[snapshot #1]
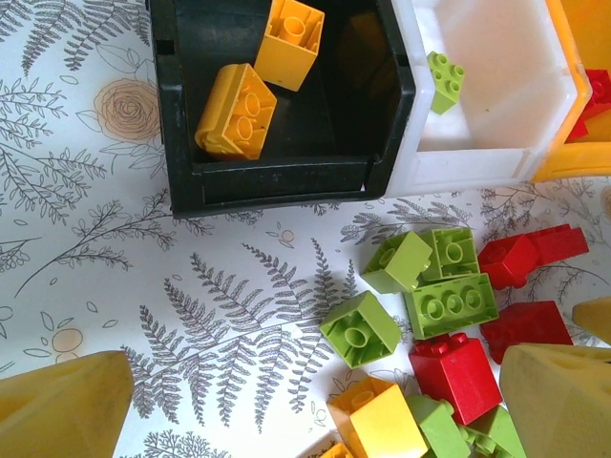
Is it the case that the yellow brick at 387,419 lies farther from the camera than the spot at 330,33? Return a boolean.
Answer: False
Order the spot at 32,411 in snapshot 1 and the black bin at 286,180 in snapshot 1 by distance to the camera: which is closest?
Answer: The spot at 32,411 in snapshot 1
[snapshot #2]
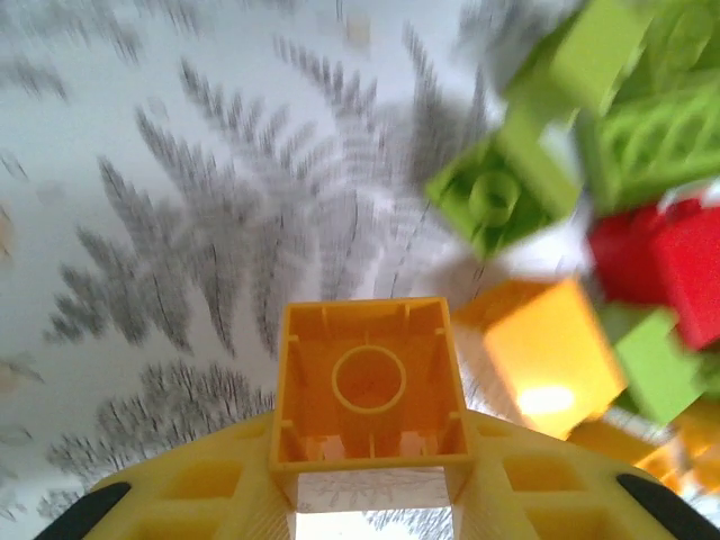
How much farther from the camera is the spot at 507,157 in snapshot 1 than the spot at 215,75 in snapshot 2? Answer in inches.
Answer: 4.4 inches
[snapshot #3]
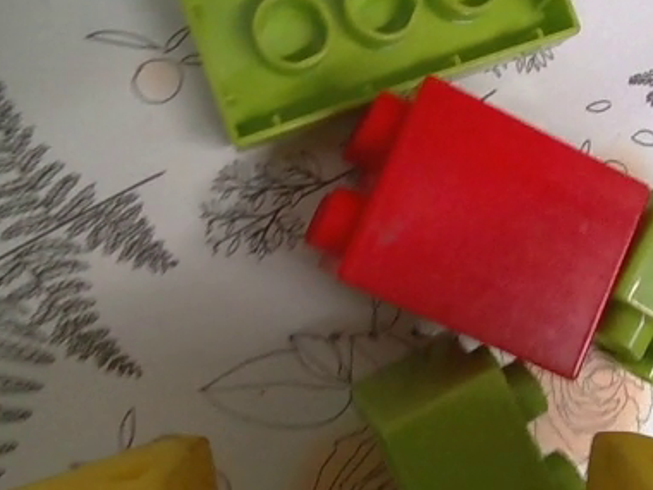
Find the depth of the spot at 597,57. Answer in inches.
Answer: 5.0 inches
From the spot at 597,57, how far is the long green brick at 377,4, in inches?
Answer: 1.9 inches
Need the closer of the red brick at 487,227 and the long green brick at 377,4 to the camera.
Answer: The red brick
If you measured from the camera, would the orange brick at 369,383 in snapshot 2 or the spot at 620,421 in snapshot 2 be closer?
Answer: The orange brick at 369,383 in snapshot 2
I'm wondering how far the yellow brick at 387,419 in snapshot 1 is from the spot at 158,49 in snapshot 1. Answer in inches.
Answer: 7.9 inches
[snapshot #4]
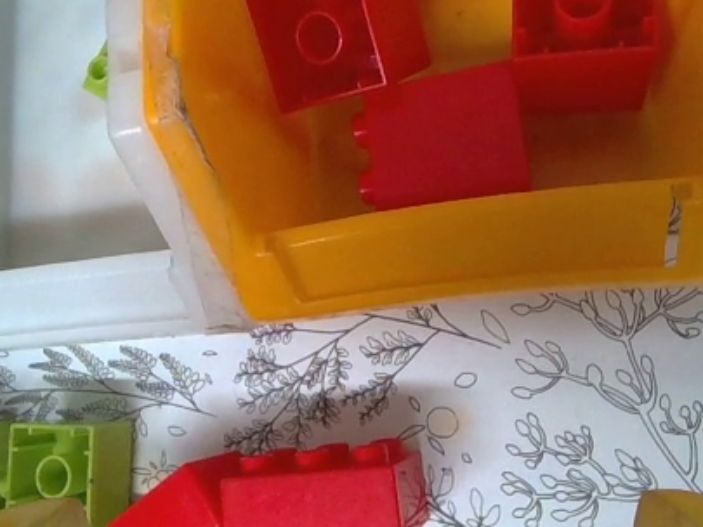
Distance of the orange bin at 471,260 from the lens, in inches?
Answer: 6.3 inches
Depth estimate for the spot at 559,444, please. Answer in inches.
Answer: 7.2 inches
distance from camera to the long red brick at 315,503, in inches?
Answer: 6.6 inches
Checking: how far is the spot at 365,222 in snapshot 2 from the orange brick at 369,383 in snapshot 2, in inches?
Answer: 2.5 inches
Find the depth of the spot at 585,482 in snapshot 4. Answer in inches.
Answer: 7.1 inches
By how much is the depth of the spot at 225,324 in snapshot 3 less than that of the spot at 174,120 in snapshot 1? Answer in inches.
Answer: 1.2 inches
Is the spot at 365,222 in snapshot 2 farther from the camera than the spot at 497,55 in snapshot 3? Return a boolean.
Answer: True
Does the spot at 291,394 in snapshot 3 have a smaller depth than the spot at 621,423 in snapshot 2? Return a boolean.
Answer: True
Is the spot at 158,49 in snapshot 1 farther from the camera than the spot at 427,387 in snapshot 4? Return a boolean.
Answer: False
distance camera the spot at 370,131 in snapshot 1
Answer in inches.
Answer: 8.2 inches
